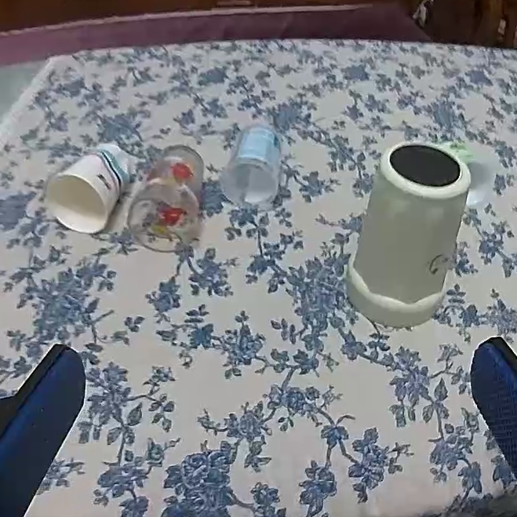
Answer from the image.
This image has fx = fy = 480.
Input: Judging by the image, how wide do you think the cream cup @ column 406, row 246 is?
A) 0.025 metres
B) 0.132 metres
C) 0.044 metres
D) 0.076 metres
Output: D
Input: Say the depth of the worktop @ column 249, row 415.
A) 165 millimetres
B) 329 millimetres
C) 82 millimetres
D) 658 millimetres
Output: B
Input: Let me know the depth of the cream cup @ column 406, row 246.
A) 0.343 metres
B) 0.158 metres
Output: A
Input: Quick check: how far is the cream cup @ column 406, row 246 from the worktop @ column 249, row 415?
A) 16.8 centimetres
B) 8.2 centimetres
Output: A
